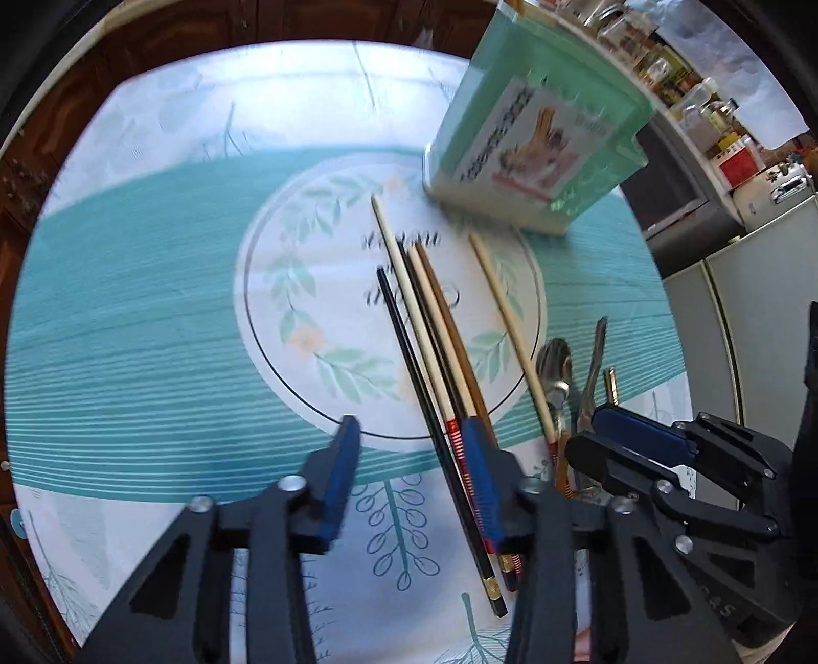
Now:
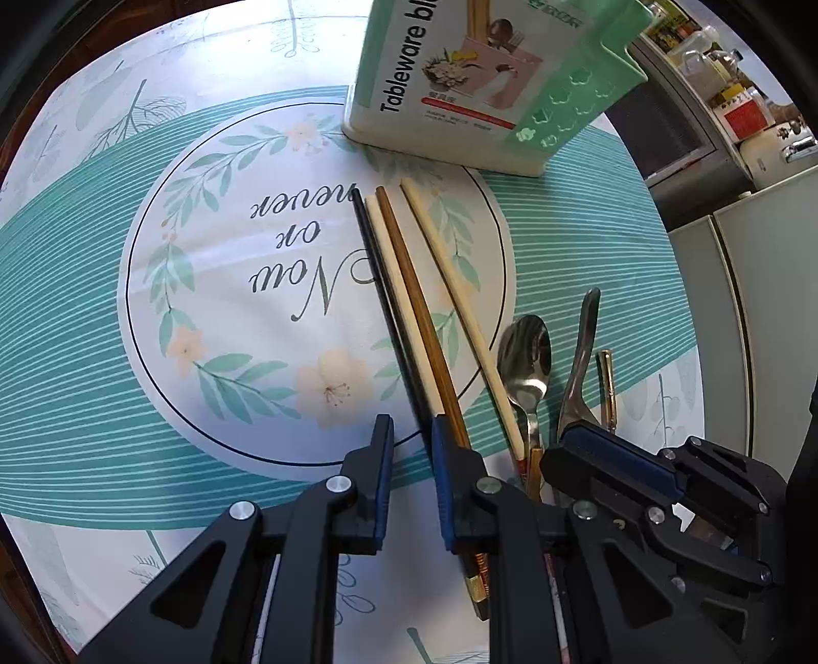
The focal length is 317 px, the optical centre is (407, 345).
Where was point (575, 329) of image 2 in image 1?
[590, 351]
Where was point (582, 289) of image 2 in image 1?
[594, 322]
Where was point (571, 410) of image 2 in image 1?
[587, 410]
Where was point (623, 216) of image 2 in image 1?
[625, 266]
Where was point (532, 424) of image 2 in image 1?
[561, 418]
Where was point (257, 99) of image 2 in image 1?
[353, 150]
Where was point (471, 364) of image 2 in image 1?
[518, 371]
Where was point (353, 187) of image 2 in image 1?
[436, 234]
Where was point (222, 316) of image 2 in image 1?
[340, 319]
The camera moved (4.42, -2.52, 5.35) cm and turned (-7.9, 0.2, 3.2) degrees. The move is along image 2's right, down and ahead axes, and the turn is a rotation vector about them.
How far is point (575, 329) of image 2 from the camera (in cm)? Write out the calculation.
Match in image 1: (590, 351)
Lens distortion: too large to triangulate
Depth by eye ≈ 17.7 cm
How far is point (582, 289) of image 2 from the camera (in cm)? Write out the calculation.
Match in image 1: (594, 322)
Lens distortion: too large to triangulate
Depth by eye ≈ 18.3 cm
